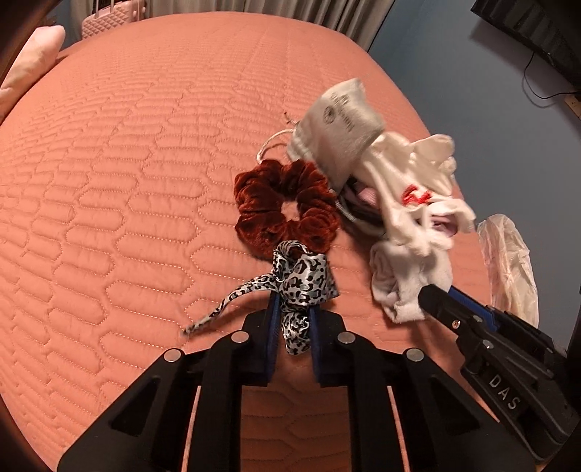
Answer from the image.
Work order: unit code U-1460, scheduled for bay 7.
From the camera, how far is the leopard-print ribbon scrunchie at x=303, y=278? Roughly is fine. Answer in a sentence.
The camera sees the leopard-print ribbon scrunchie at x=303, y=278 at a depth of 11 cm.
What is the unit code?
U-1460
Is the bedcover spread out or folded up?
The bedcover is spread out over the bed.
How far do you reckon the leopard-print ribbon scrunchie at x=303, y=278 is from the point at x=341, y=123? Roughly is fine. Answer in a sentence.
Measured in 3D, the distance from the leopard-print ribbon scrunchie at x=303, y=278 to the point at x=341, y=123 is 10 cm.
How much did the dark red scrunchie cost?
The photo can't tell me that.
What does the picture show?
Black robotic grippers reach over a salmon quilted bed where a spotted scrunchie, a dark red velvety scrunchie and a pile of pale fabric items lie.
